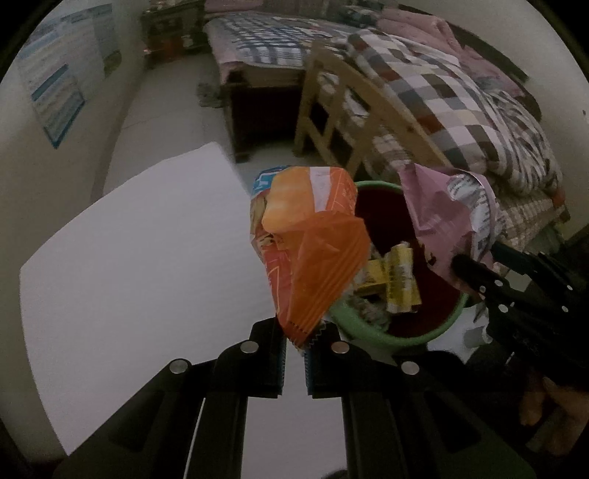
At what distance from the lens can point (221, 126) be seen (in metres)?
1.028

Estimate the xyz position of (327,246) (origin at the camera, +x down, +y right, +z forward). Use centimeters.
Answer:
(-0.1, 1.3, 8.9)

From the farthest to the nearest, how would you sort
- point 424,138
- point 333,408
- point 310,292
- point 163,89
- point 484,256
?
point 163,89
point 424,138
point 333,408
point 484,256
point 310,292

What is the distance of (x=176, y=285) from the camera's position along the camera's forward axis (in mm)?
251

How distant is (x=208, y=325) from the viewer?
23.8cm

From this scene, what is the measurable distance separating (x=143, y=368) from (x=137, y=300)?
8.7 centimetres

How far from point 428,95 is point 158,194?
62.9 cm

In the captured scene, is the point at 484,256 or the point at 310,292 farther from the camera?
the point at 484,256

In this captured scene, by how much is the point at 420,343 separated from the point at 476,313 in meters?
0.521

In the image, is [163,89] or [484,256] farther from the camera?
[163,89]

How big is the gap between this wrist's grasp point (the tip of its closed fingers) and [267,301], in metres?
0.134

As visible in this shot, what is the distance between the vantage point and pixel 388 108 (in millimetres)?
370

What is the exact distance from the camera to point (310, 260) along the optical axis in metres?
0.089

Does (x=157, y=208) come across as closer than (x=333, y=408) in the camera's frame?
No

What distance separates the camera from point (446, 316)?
0.809ft

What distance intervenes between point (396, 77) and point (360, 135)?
0.716 feet

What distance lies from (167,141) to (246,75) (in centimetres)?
61.8

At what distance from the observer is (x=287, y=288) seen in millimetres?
94

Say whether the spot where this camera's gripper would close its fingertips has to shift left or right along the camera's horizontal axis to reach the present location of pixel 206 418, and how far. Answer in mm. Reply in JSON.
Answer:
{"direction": "left", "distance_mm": 23}

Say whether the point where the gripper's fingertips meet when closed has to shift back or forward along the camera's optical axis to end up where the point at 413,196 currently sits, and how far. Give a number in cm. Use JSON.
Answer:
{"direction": "forward", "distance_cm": 3.6}

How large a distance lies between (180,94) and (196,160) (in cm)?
142.7

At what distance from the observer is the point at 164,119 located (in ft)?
3.416

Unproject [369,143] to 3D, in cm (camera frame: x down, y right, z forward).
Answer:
(-25.4, 18.2, 48.6)

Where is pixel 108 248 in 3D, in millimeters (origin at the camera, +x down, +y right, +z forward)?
(-1, -279, 255)

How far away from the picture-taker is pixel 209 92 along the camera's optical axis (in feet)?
3.557

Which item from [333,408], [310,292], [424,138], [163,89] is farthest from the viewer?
[163,89]

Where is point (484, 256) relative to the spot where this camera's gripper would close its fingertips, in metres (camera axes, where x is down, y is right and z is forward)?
(-0.029, 0.150, 0.001)
